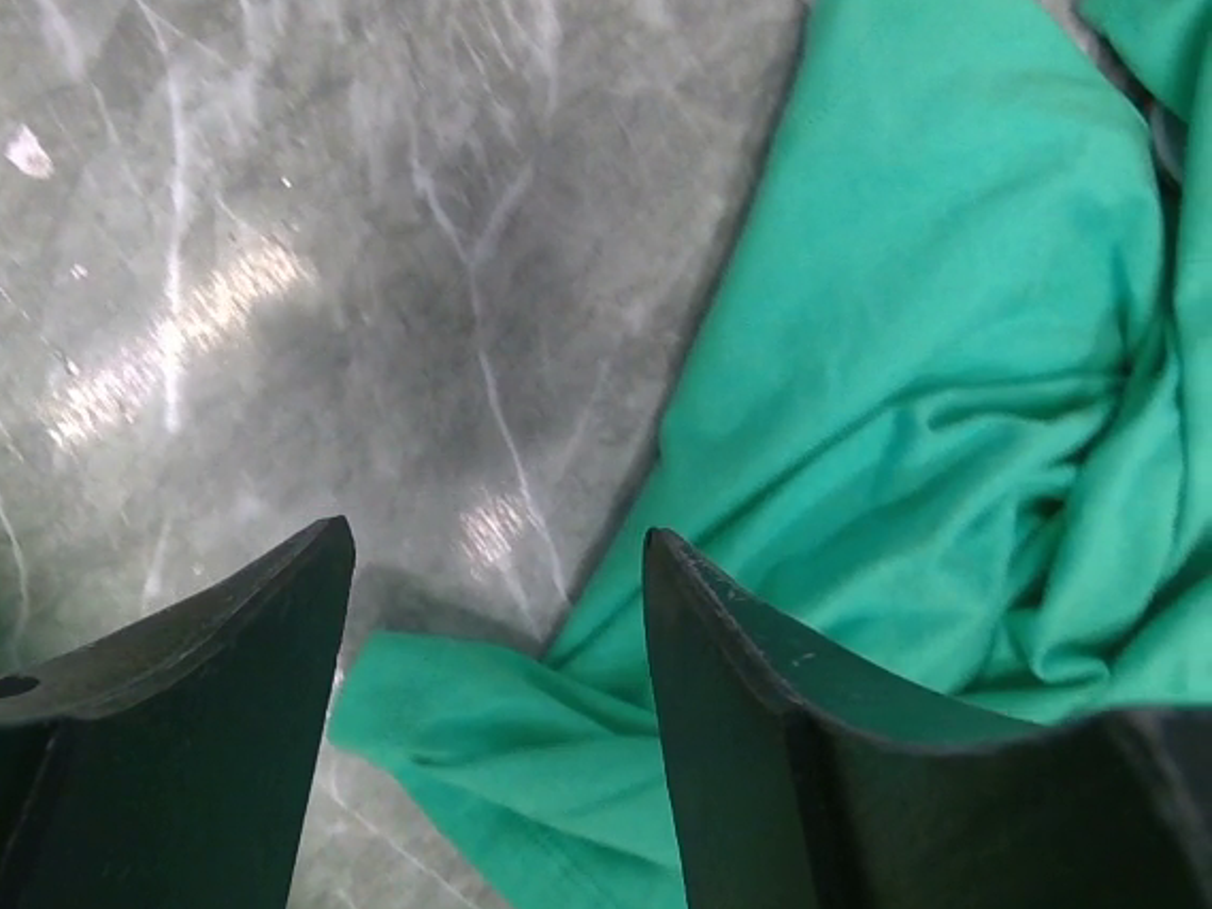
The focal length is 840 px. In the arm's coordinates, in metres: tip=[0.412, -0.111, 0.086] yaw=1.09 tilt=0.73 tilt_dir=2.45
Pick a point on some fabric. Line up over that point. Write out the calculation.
Fabric: at (936, 437)
Spot straight below the gripper: (457, 465)
Gap right in the image ≈ 0.118 m
Gap up in the image ≈ 0.010 m
Image right, in the arm's axes = (cos(yaw), sin(yaw)) = (cos(1.09), sin(1.09)) = (0.462, 0.887)
Image up, in the arm's axes = (-sin(yaw), cos(yaw)) = (-0.887, 0.462)
Move = gap right × image right + gap up × image up = 0.118 × (0.462, 0.887) + 0.010 × (-0.887, 0.462) = (0.046, 0.109) m
New position = tip + move = (0.412, -0.111) + (0.046, 0.109) = (0.458, -0.002) m
Distance to move = √(0.046² + 0.109²) = 0.118 m
Lined up before the move (within 0.02 m)? 0.118 ≥ 0.02, so no
